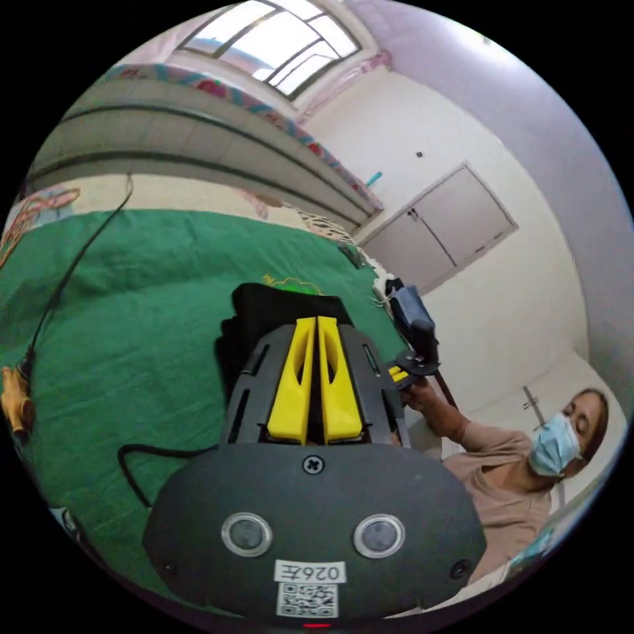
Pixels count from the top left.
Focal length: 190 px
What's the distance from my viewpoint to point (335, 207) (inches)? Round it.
65 inches

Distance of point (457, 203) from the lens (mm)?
1683 millimetres

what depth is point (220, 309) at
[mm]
293 millimetres

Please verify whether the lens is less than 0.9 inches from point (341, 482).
No

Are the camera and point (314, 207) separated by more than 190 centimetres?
No

